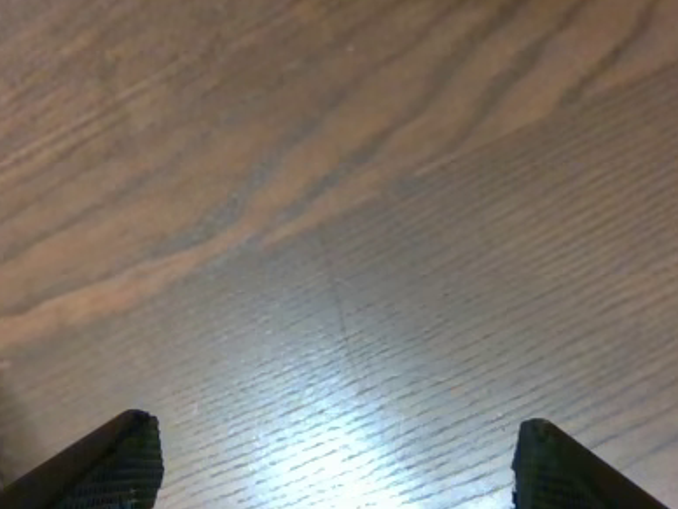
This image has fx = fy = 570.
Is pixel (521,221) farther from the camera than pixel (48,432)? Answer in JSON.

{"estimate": false}

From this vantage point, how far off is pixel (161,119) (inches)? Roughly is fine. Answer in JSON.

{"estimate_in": 10}

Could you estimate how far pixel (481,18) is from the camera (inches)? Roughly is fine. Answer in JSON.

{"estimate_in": 9}

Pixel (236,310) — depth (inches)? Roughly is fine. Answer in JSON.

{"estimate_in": 10}

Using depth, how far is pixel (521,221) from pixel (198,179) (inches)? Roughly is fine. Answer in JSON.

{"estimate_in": 6}

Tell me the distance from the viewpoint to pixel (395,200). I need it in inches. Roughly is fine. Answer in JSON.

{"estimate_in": 10}

